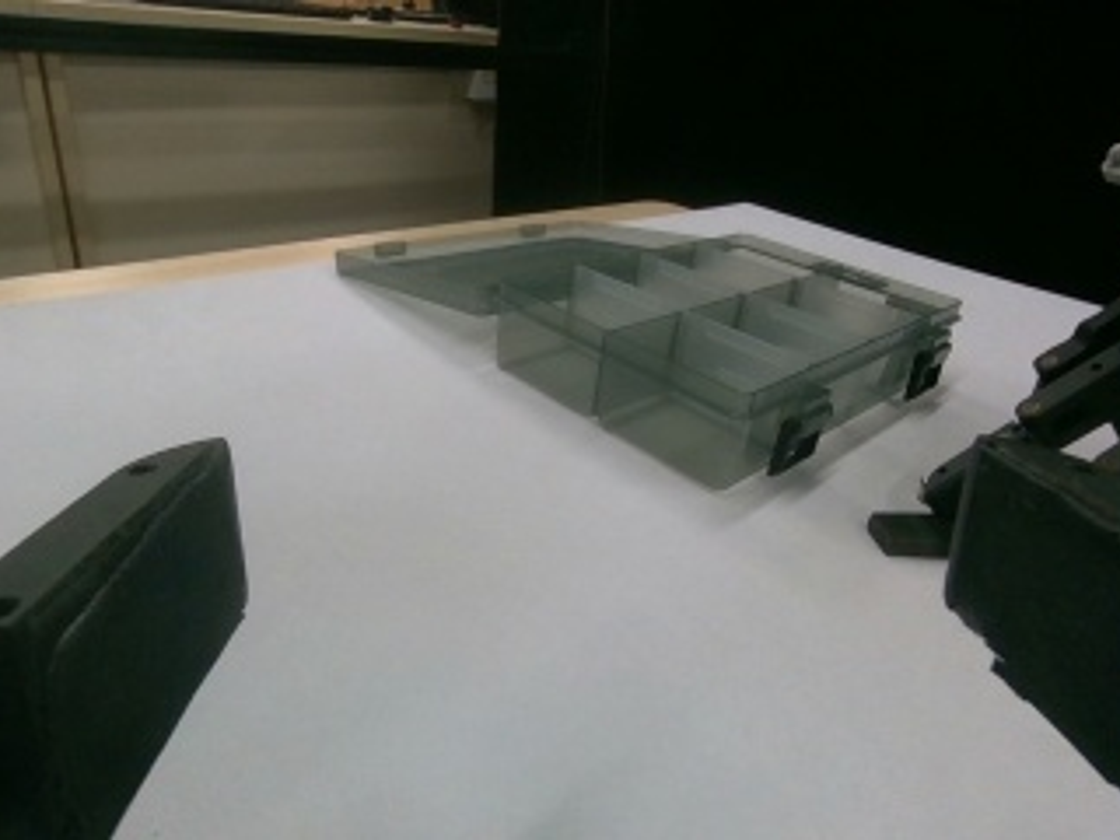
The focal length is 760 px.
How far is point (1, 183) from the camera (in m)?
1.254
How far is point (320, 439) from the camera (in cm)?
28.0
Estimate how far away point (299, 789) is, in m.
0.160
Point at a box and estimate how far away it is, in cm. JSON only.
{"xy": [719, 341], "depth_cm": 30.8}
